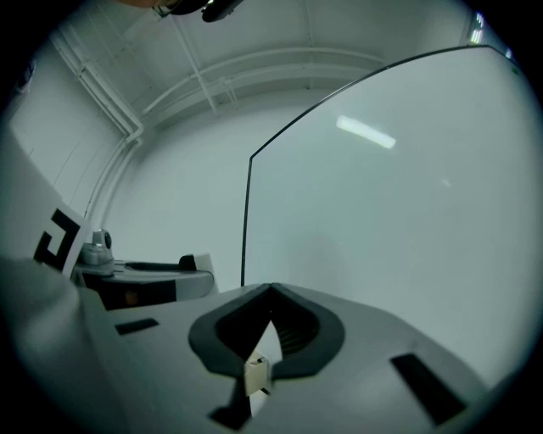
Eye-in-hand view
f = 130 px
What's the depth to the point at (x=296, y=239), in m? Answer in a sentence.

The point at (x=296, y=239) appears at a camera distance of 0.28 m.

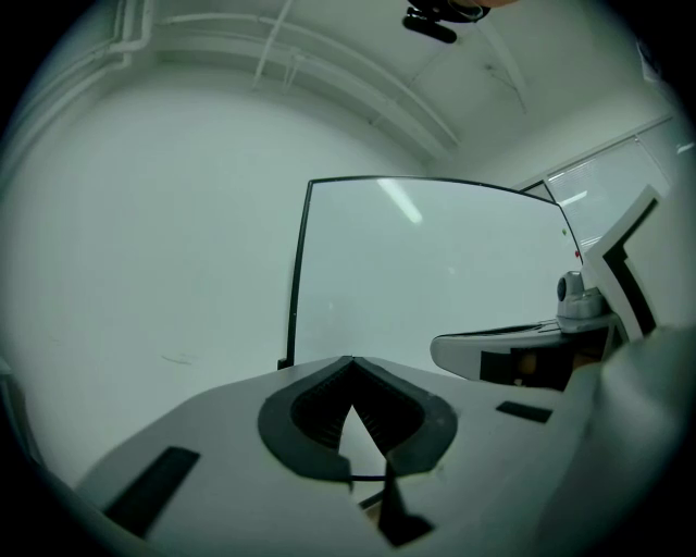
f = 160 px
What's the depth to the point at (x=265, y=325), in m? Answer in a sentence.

The point at (x=265, y=325) appears at a camera distance of 0.59 m.

